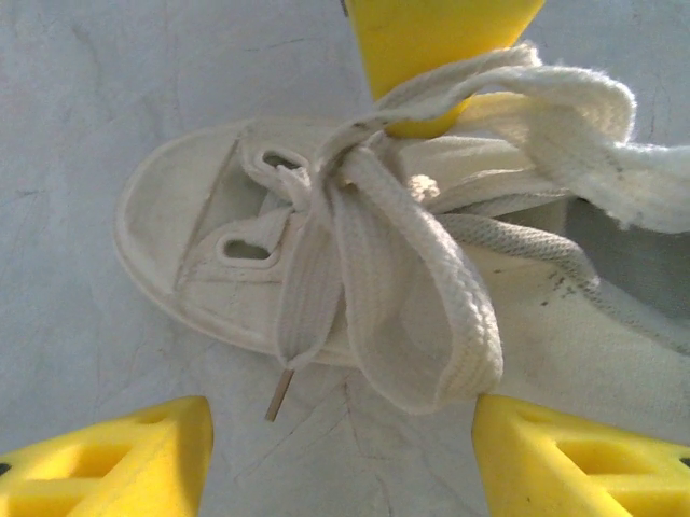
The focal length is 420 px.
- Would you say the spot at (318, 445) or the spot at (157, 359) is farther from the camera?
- the spot at (157, 359)
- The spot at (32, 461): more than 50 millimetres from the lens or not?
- yes
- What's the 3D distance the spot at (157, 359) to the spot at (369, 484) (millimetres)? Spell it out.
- one hundred eight millimetres
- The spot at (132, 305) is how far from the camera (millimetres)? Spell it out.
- two hundred five millimetres
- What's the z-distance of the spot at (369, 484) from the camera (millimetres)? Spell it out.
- one hundred fifty-seven millimetres
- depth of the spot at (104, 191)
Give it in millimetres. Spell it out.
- two hundred thirty-two millimetres
